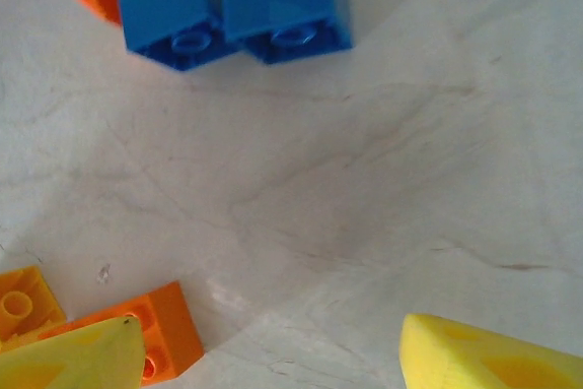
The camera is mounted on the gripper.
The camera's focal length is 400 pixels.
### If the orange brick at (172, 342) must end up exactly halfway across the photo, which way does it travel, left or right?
right

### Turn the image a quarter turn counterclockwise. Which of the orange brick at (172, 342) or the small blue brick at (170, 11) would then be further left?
the small blue brick

